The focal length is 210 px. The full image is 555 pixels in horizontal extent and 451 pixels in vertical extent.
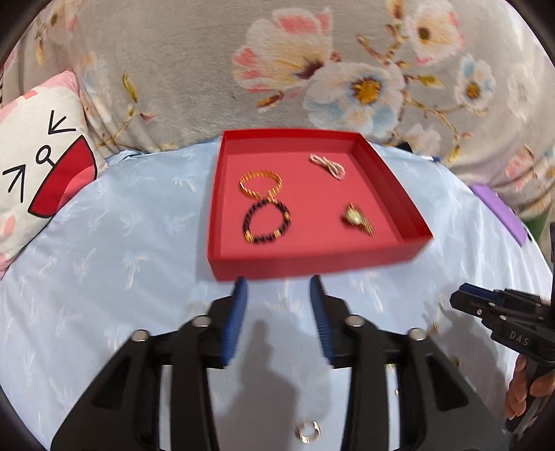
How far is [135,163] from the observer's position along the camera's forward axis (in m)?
0.34

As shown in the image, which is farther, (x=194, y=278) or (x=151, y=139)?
(x=151, y=139)

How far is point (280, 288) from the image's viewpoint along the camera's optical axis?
0.20 meters

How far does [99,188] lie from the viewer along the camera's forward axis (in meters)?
0.28

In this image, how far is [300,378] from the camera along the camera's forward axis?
0.14 meters

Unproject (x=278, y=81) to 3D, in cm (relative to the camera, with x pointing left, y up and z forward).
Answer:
(-0.1, 26.7, 33.1)

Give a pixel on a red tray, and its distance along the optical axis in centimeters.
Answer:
[312,262], 18.9 centimeters

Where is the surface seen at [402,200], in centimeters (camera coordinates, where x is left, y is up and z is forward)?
(-16.8, 3.3, 25.0)

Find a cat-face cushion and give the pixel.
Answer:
(38, 156)

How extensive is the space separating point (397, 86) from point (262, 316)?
1.559ft

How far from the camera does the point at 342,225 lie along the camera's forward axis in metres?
0.26

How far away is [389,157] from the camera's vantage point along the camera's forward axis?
15.79 inches

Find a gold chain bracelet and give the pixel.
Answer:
(260, 184)

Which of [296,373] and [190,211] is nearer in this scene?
[296,373]

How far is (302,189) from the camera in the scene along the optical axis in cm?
30.1

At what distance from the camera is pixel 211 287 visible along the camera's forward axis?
196mm

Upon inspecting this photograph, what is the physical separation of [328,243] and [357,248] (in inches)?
2.50

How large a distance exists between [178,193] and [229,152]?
0.12m

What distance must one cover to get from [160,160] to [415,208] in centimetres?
43.1

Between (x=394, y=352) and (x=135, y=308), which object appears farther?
(x=135, y=308)

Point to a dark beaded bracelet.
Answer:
[265,222]

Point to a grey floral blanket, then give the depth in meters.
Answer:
(312, 69), 0.312 meters
